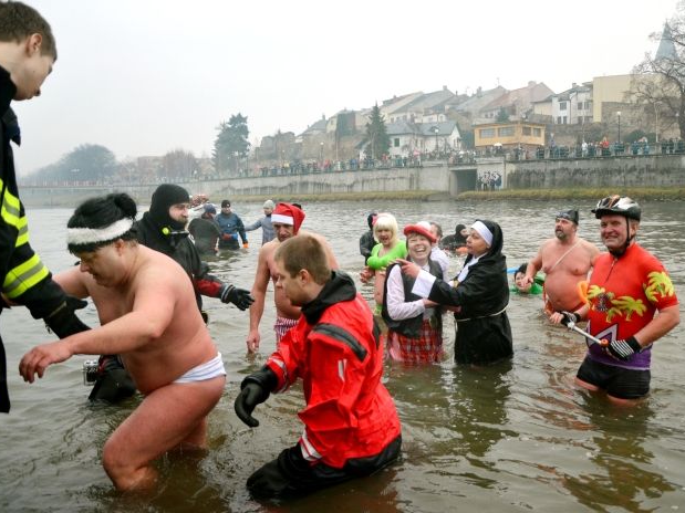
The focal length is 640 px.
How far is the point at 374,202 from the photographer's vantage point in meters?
56.9

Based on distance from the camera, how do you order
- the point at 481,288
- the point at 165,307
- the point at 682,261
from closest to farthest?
the point at 165,307 < the point at 481,288 < the point at 682,261

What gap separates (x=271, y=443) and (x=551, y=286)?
192 inches

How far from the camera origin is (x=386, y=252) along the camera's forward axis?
7.71 m

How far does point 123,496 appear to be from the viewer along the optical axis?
156 inches

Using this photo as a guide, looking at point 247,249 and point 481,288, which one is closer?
point 481,288

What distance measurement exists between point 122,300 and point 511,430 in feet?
10.8

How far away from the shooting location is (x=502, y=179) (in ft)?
172

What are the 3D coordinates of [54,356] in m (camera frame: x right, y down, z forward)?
(-1.29, 0.45, 2.85)

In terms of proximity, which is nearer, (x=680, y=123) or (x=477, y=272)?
(x=477, y=272)

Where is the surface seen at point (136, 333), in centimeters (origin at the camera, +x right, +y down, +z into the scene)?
(-99, 37, 308)

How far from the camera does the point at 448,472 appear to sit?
14.6 feet

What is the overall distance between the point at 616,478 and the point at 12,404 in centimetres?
567

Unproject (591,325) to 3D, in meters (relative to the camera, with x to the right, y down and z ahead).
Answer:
(2.12, 0.59, 5.43)

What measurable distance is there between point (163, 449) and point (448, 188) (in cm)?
5413

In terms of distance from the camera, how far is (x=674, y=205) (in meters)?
35.7

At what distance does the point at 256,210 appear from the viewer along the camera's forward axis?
189 feet

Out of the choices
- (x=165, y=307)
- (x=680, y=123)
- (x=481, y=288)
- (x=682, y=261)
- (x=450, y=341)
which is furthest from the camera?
(x=680, y=123)

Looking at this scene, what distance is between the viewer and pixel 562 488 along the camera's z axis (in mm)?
4171

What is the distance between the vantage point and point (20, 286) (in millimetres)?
2904

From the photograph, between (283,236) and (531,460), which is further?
(283,236)

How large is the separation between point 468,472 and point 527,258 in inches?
525

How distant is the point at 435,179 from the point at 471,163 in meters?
3.81
